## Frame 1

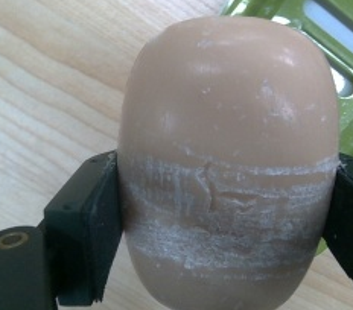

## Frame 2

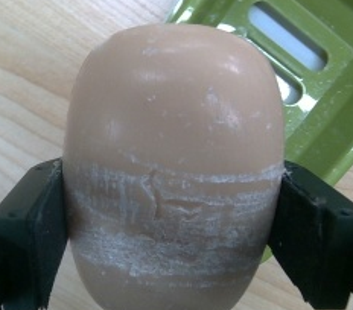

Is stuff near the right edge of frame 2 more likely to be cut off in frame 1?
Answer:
yes
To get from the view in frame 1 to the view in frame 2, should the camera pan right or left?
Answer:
right
